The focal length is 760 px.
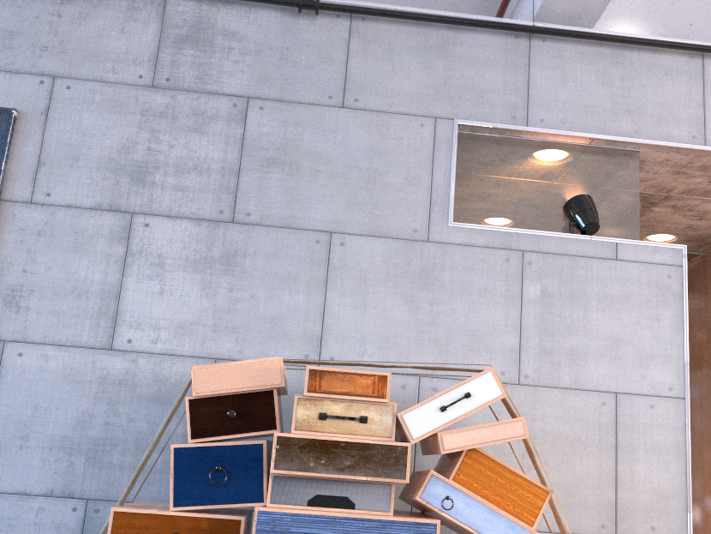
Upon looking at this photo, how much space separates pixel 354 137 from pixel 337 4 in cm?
73

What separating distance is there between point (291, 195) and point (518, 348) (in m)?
1.40

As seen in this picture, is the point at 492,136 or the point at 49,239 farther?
the point at 492,136

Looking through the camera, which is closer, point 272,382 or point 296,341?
point 272,382

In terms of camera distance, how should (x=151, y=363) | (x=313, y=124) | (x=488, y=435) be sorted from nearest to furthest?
(x=488, y=435), (x=151, y=363), (x=313, y=124)

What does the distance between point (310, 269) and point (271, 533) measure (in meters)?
1.42

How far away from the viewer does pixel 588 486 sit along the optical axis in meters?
3.65

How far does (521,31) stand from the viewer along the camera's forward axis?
13.6 ft

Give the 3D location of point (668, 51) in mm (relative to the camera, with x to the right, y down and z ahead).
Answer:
(1770, -1221, 4279)

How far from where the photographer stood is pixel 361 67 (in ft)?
13.6

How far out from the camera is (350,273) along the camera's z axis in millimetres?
3846

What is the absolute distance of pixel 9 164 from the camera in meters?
3.88

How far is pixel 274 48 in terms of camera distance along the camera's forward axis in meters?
4.13

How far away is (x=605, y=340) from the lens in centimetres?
384

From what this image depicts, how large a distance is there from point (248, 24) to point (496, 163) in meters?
1.54

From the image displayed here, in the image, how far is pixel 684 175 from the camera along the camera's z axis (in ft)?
14.8

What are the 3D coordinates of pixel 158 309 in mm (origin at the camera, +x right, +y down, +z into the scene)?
(-963, 207, 3743)

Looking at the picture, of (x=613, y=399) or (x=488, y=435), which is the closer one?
(x=488, y=435)

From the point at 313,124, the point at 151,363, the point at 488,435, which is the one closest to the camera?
the point at 488,435

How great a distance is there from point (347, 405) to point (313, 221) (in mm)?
1251

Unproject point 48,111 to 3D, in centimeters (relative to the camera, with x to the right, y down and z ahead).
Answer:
(-158, -80, 398)

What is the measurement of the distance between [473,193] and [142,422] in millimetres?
2061

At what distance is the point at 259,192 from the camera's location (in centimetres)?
392
